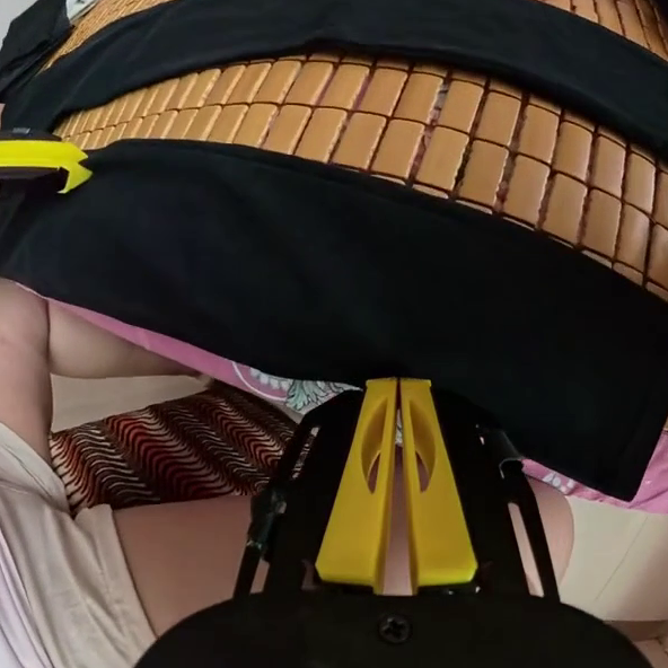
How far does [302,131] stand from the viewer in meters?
0.171

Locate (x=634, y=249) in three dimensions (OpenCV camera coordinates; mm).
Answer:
(158, -54, 119)

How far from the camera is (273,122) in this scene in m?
0.176

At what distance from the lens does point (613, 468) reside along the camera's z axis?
11.5 cm

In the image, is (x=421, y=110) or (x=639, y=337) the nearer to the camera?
(x=639, y=337)

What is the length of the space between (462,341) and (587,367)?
6.7 cm

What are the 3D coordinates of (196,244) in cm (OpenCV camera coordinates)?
(-8.3, -5.4, 18.3)

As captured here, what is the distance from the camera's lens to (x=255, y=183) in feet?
0.557

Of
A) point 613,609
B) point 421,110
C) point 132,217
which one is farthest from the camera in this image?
point 613,609

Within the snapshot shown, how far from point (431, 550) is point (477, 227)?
0.451ft

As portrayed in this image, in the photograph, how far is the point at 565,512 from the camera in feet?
0.460

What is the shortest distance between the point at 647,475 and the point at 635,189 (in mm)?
176

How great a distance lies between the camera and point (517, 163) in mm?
138

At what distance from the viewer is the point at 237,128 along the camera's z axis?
0.182 metres

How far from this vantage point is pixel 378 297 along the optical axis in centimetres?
15.3

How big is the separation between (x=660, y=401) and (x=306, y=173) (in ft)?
0.747

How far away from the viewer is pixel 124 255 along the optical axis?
0.203m

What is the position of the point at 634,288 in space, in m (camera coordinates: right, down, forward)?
(0.150, -0.030, 0.114)

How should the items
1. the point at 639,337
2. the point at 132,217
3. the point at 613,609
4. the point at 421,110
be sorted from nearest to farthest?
the point at 639,337
the point at 421,110
the point at 132,217
the point at 613,609

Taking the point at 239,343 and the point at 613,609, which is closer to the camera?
the point at 239,343

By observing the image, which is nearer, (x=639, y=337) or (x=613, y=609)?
(x=639, y=337)

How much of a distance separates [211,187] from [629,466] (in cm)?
28.9

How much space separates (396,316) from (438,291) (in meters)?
0.023
